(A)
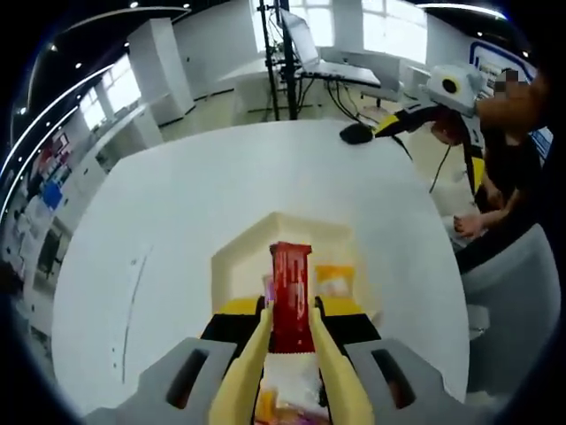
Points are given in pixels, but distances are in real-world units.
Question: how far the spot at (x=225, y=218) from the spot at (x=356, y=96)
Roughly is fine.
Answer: 3271 mm.

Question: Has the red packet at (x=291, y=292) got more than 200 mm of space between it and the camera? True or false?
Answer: False.

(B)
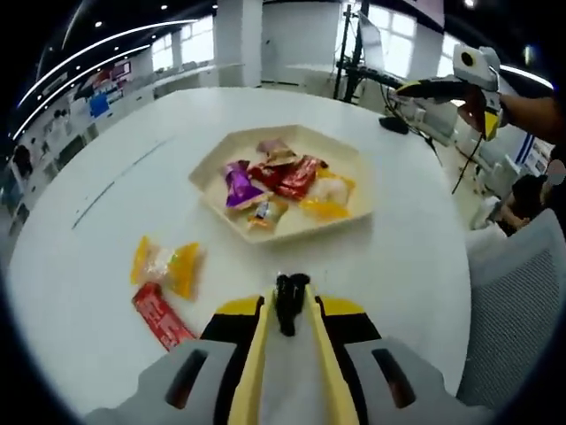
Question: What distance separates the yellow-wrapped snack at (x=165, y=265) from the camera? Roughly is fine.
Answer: 128 mm.

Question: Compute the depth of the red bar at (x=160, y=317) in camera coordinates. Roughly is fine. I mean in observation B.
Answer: 104 mm.

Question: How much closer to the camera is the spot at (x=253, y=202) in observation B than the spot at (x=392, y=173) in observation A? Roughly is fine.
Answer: 166 mm.

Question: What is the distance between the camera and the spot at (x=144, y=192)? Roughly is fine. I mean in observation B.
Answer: 209 mm.

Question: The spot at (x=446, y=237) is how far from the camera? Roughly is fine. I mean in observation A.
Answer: 245 mm.

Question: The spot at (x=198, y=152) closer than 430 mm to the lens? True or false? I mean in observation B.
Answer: True.

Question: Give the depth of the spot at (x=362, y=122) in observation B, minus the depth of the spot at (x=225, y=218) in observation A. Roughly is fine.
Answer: 89 mm.

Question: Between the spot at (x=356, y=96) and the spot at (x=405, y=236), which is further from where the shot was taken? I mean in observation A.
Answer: The spot at (x=356, y=96).

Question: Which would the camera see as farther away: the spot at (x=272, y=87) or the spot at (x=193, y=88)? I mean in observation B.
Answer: The spot at (x=272, y=87).

